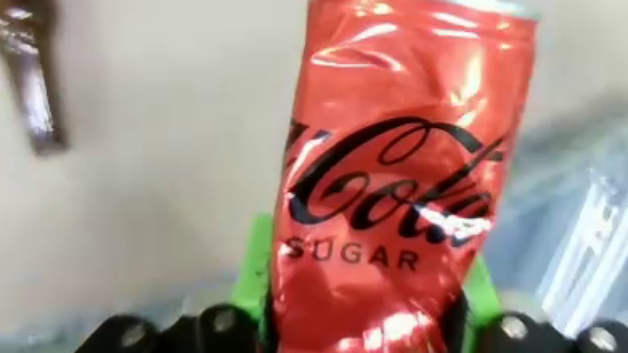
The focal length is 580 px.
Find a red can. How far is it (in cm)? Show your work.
Pixel: (403, 199)
Endpoints: (278, 201), (487, 235)
Apparent span = √((487 − 278)² + (235 − 201)²) = 212 px
Actual span ≈ 4.4 cm
Depth = focal length × actual span / apparent span = 580 × 4.4 / 212 = 12.0 cm
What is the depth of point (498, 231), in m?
0.426
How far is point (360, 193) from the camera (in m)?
0.113
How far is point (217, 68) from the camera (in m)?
0.394
